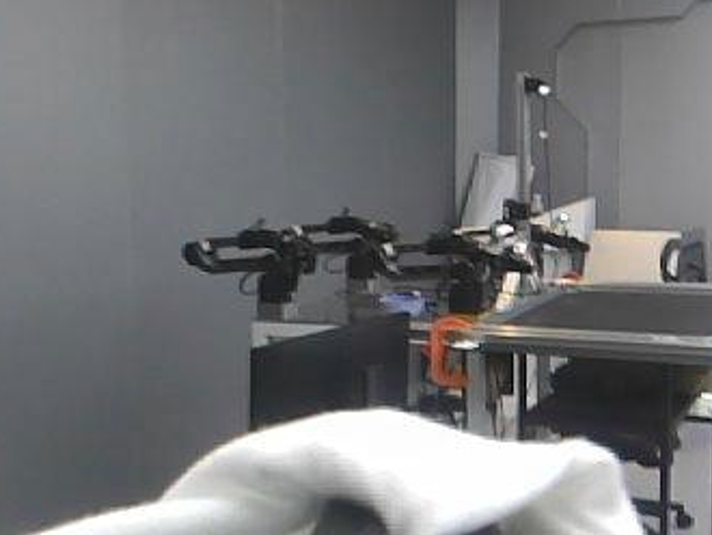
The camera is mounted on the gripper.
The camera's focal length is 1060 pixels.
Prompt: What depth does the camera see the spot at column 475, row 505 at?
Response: Roughly 106 millimetres from the viewpoint.

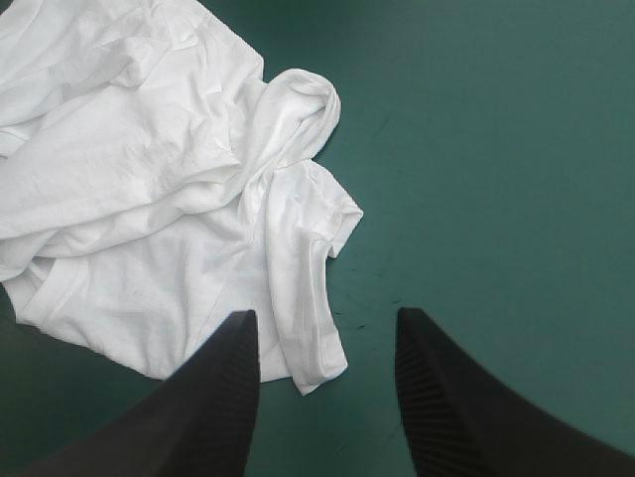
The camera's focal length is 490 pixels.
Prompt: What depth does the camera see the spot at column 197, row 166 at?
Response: Roughly 389 millimetres from the viewpoint.

